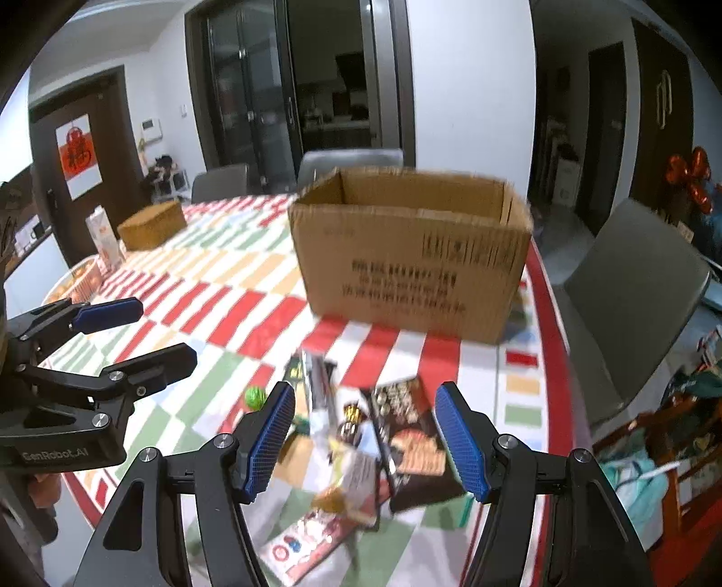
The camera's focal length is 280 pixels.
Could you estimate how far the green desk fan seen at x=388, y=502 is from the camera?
green desk fan not found

